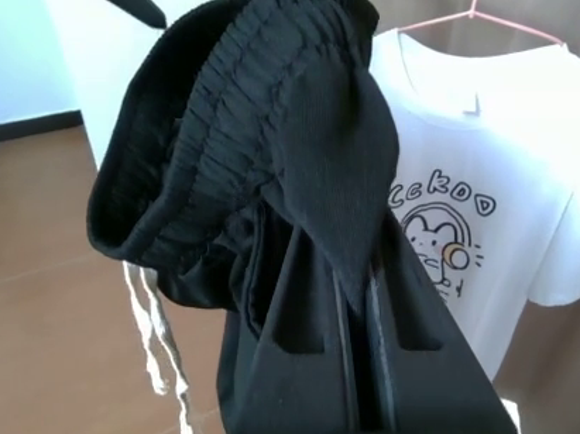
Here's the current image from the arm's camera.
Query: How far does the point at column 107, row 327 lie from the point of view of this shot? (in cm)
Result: It's 147.4 cm away.
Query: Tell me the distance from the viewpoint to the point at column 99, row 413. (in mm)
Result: The camera is 1250 mm from the point at column 99, row 413.
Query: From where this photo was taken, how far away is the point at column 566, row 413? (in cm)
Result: Depth: 108.5 cm.
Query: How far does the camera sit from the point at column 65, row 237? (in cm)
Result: Roughly 181.8 cm.
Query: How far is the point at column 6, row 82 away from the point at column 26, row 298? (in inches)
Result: Straight line: 49.8 in.
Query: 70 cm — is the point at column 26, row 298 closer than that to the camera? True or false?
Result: False.
